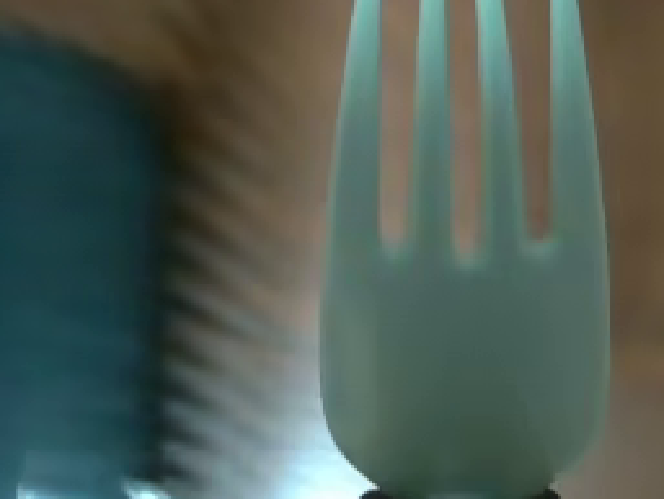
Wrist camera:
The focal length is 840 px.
**distance camera the spot at column 644, row 314
Answer in millimetres. Just the number.**
236

**Find the distance between the spot at column 16, row 45 and the camera. Answer in millimetres. Just the number.**
256

**I'd like the distance from the camera to the spot at column 300, row 109. Answer in millimetres. Just the number.**
245

**How far back from the lens is the spot at column 45, row 265 in millimetres? Just the number.**
262

**Checking: how far is the spot at column 164, row 383 from my camera right now in millimetres? Just the number.**
262

**Give the depth of the spot at column 114, row 16 relative to the camera. Answer in millimetres. Just the number.**
251

**Report the depth value at the spot at column 608, row 58. Answer in millimetres. Just the number.**
229

